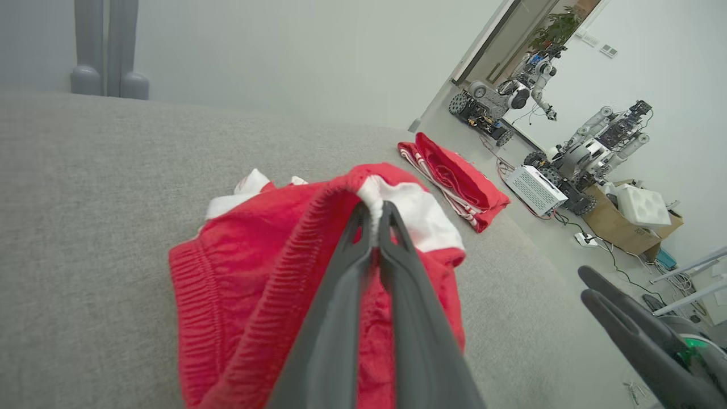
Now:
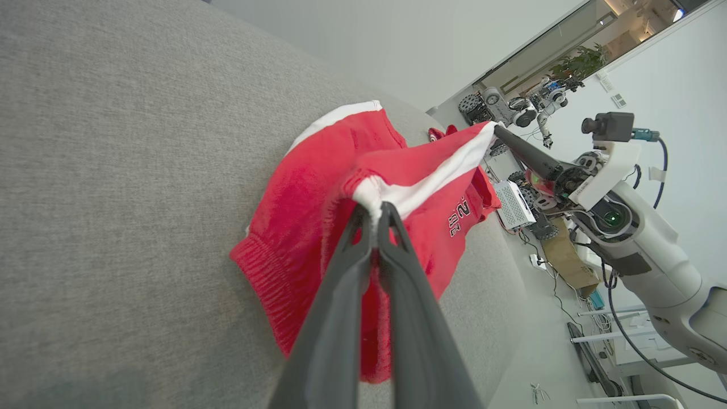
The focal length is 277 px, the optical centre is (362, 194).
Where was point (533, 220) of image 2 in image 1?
[564, 198]
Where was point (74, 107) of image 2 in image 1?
out of view
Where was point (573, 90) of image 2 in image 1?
[558, 56]
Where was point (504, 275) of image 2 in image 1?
[536, 281]
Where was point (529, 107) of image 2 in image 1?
[519, 87]
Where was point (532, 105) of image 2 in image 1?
[522, 84]
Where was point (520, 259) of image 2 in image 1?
[566, 244]
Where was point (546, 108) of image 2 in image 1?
[537, 82]
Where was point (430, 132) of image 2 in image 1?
[400, 146]
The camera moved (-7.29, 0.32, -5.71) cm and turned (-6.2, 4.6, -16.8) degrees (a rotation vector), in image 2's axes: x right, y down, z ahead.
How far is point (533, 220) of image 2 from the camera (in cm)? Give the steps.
Match in image 1: (564, 198)
Lens distortion: small
Corrected for the turn = (564, 198) rotated by (6.2, -4.6, 16.8) degrees = (526, 221)
Disparity in x = 526 - 533 = -7 px, too small to triangulate
Depth by eye ~ 190.4 cm
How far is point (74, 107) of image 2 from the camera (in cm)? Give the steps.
Match in image 1: out of view, so can't triangulate
Depth by eye ~ 13.6 cm
